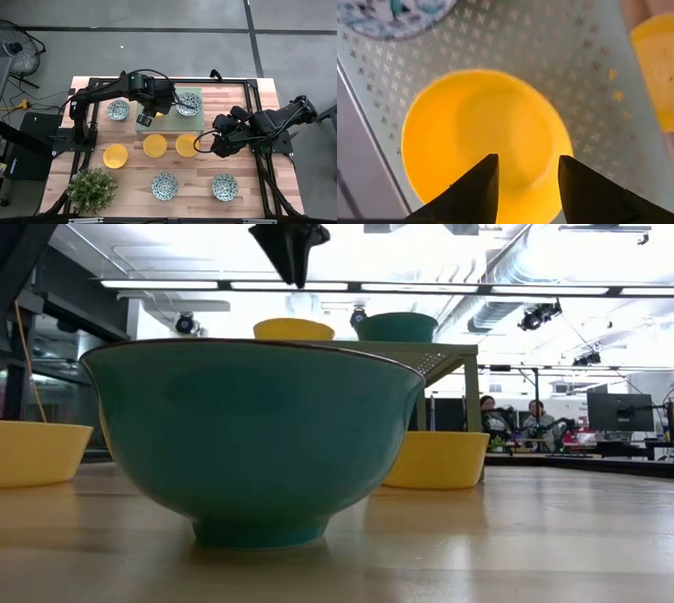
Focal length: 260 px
required TCP move to reach the pale green perforated stand at column 586, row 81: 2 inches right; 1 inch up; 3 inches forward
